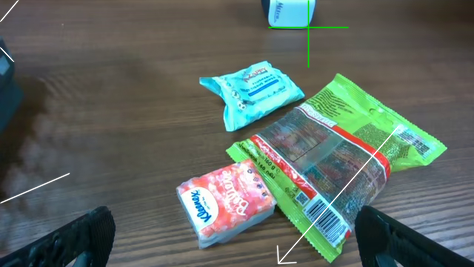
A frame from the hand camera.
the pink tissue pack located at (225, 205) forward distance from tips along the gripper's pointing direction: 84 mm
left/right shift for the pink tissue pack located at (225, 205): 10 mm left
